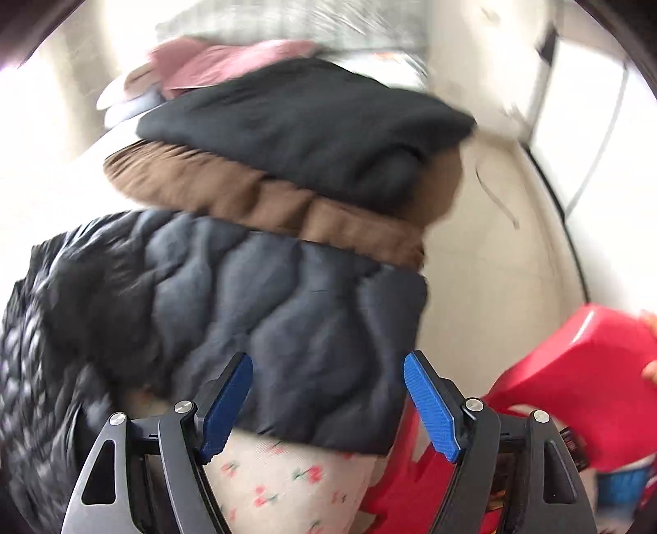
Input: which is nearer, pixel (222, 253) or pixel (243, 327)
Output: Pixel (243, 327)
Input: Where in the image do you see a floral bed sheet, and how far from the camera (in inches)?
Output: (283, 489), 4.7 inches
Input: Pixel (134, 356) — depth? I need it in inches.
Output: ~6.0 inches
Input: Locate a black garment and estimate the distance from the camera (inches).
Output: (304, 123), 7.0 inches
